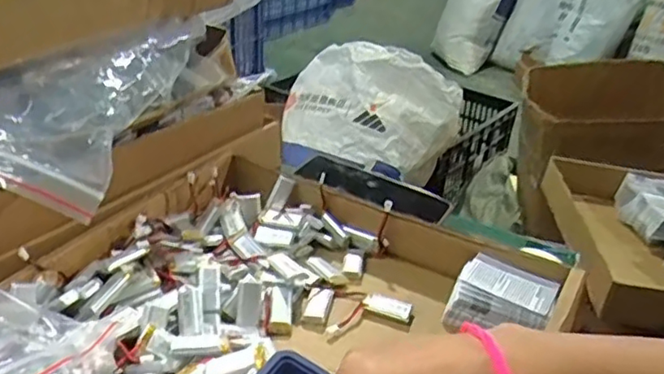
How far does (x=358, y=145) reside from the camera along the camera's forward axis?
131.4 centimetres

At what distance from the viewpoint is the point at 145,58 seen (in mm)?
509

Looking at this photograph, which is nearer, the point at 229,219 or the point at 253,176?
the point at 229,219

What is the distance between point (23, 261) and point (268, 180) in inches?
9.96

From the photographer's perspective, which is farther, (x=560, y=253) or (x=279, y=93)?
(x=279, y=93)

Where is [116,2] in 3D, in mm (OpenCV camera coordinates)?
(-184, -158, 527)

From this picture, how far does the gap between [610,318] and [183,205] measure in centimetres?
55.6

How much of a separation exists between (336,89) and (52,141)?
1.006m

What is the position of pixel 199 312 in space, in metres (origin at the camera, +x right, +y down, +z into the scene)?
(-0.102, 0.096, 0.474)

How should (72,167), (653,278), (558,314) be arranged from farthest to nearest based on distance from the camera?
(653,278), (558,314), (72,167)

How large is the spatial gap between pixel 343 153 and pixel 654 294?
2.399 feet

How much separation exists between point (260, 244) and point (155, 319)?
127mm

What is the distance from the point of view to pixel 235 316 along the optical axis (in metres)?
0.490

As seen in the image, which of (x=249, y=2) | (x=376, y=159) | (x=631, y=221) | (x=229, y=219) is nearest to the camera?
(x=229, y=219)

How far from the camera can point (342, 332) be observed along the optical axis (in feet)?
1.651

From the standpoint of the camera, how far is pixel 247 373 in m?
0.411

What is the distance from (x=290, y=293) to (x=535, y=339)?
0.807 ft

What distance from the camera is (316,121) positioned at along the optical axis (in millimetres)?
1357

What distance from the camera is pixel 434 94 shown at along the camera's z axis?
4.478 ft

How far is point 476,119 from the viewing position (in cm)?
202.2

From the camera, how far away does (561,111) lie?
1.587 metres

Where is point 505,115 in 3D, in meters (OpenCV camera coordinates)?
(0.503, -0.208, 1.788)

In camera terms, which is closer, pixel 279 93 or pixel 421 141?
pixel 421 141
